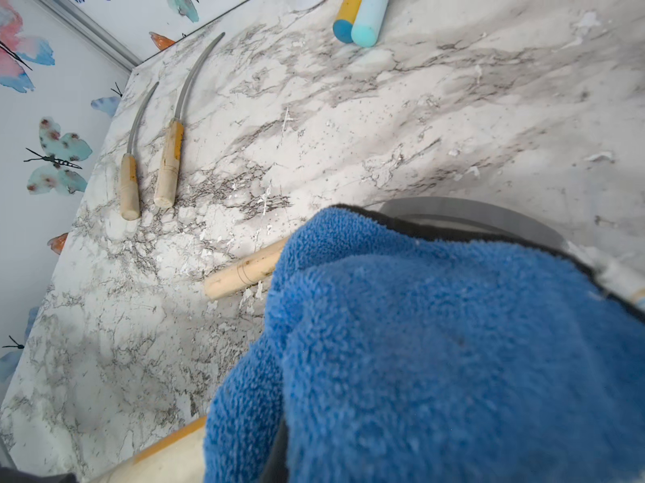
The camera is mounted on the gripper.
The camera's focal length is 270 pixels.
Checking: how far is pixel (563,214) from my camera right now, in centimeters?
15.7 centimeters
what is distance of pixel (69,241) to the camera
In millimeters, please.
501 millimeters
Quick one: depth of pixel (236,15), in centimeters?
42.1 centimeters
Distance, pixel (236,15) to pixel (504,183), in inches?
18.2 inches
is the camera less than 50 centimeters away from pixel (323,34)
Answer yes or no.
Yes
